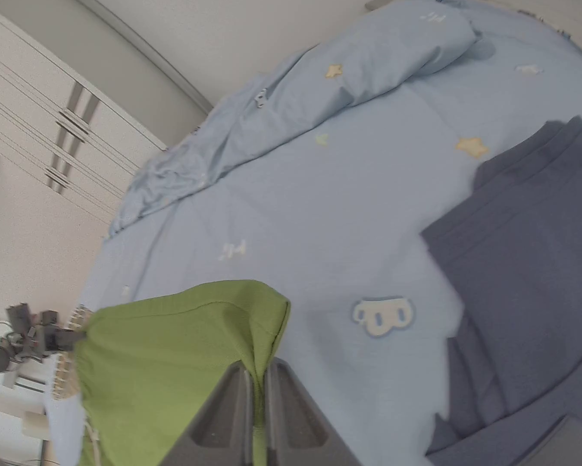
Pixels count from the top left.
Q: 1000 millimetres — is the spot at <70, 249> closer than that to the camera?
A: Nope
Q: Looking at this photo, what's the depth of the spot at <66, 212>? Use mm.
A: Roughly 1553 millimetres
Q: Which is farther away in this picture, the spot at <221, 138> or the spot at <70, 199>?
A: The spot at <70, 199>
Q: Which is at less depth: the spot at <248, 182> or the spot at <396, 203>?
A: The spot at <396, 203>
